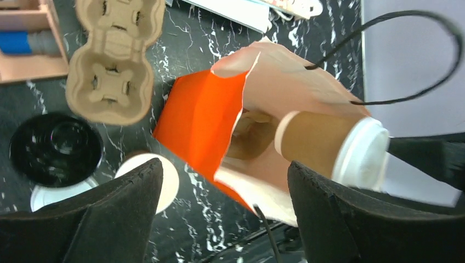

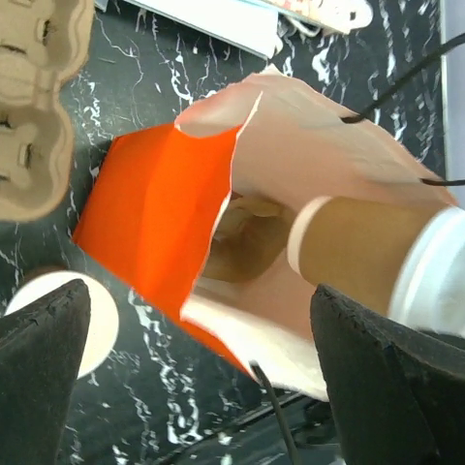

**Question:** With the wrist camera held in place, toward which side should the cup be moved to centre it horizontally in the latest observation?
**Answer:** left

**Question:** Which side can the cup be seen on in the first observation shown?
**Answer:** right

